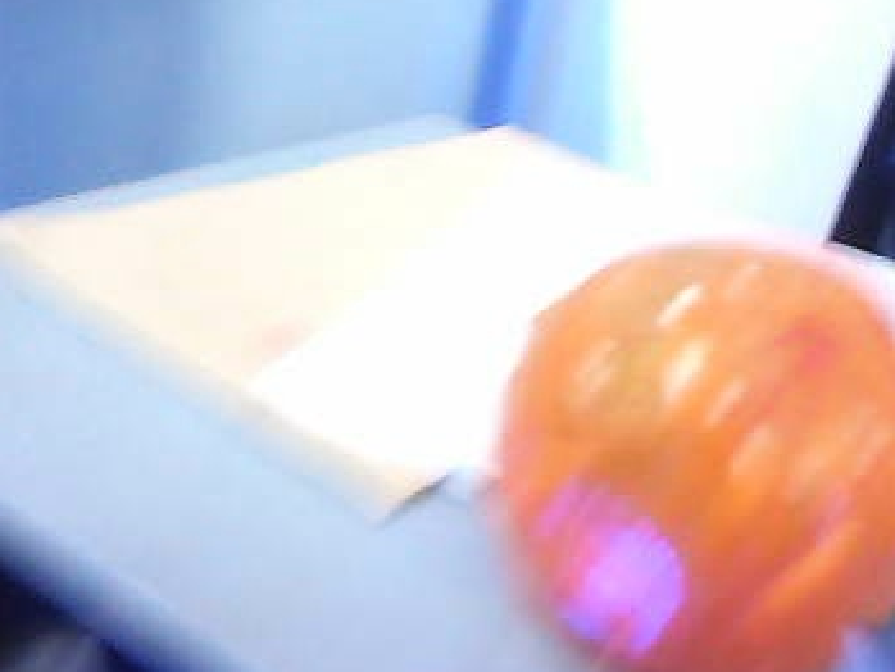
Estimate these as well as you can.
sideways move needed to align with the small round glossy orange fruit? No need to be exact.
Right by 29 mm
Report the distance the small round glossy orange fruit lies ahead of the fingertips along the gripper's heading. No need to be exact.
Approx. 70 mm
